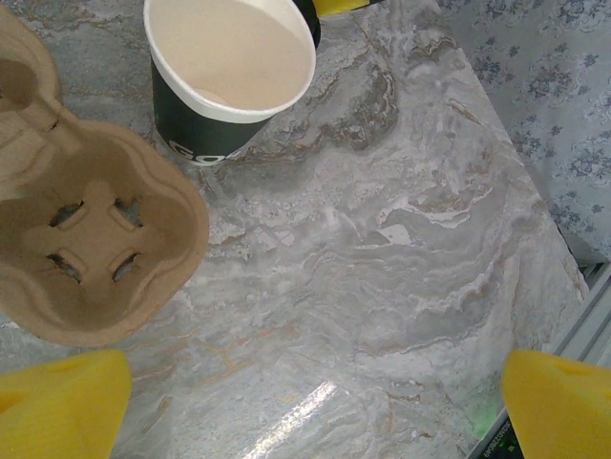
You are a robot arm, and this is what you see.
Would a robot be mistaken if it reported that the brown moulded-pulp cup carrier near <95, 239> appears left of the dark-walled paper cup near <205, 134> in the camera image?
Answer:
No.
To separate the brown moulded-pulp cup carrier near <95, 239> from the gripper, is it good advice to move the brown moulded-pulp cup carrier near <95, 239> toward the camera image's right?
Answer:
No.
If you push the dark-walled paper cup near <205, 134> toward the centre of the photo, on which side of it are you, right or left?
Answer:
Left.
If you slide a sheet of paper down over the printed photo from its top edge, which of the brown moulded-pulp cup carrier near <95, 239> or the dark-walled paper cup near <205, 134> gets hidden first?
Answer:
The dark-walled paper cup.
